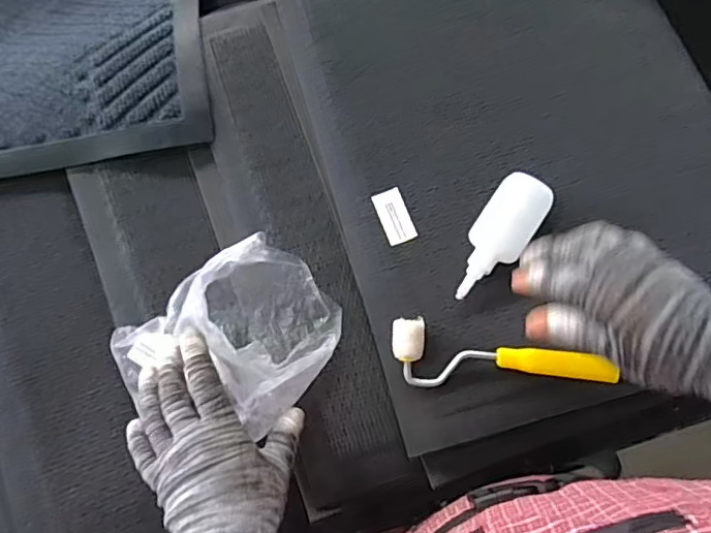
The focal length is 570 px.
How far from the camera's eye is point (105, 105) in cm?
54.1

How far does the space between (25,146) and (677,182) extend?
0.589 meters

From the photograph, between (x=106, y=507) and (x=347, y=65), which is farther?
(x=347, y=65)

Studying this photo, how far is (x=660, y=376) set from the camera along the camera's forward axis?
371 millimetres

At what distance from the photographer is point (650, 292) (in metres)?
0.368

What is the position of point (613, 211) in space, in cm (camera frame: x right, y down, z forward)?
(22.3, -4.8, 49.6)

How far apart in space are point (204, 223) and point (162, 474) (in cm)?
23.0

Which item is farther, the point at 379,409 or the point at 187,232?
the point at 187,232

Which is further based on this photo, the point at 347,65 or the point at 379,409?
the point at 347,65

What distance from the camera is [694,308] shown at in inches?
14.30

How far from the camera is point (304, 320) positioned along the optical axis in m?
0.508

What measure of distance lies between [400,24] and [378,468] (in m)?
0.406

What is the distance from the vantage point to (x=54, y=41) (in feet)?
1.938

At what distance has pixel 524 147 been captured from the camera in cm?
52.4

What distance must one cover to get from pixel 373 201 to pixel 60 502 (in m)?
0.372

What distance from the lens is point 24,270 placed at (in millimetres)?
529

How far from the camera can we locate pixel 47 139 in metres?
0.539

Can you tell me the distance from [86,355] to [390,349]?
276 millimetres

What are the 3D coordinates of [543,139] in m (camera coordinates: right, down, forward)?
(0.170, -0.115, 0.521)

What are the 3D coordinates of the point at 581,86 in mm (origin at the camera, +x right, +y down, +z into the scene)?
(204, -163, 518)

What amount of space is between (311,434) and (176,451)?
0.394 ft
